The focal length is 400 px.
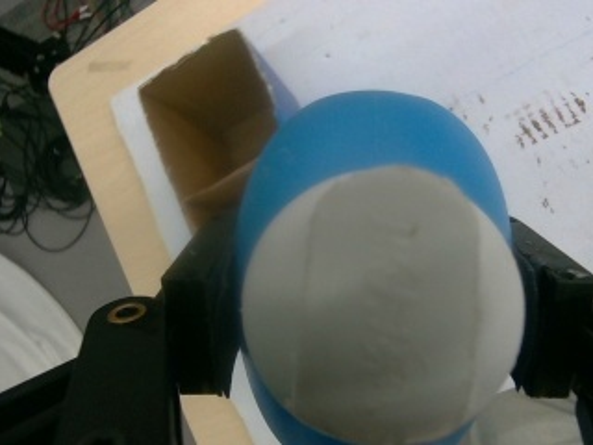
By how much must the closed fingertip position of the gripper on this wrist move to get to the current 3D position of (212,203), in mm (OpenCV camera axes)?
(-85, -24, 225)

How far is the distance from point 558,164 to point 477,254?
16.20 inches

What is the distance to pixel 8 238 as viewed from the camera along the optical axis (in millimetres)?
1468

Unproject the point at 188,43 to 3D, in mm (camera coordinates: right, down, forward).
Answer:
(-135, -224, 509)

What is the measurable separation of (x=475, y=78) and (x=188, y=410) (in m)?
0.515

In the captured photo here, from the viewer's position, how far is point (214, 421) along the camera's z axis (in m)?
0.501

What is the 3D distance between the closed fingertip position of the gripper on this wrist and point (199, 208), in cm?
23.8

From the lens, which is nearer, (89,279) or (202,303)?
(202,303)

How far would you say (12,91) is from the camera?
50.99 inches

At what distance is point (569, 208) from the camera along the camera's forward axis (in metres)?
0.389

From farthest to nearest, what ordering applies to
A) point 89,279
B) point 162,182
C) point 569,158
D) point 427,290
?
point 89,279 > point 162,182 > point 569,158 > point 427,290

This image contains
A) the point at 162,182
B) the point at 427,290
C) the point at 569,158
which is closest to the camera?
the point at 427,290

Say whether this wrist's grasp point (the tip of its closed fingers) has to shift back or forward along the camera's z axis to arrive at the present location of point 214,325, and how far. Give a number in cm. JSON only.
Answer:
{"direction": "back", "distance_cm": 3.7}

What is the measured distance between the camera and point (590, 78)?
383mm

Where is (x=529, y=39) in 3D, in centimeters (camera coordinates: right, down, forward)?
(23.8, -18.7, 39.7)

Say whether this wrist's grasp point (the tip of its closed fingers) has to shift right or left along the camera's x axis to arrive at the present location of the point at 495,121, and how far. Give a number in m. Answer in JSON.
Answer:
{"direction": "right", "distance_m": 0.191}

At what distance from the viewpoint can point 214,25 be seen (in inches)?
19.47

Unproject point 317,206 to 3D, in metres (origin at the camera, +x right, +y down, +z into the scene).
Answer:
(0.003, -0.002, 0.064)

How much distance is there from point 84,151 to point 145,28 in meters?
0.184

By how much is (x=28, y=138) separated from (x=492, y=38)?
1.381 metres

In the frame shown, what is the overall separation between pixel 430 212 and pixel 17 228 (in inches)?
67.35

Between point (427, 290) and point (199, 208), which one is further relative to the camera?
point (199, 208)

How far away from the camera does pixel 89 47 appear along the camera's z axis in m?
0.558

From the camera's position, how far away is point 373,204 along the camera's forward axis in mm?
63

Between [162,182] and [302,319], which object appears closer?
[302,319]

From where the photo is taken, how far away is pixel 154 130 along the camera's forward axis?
32.7cm
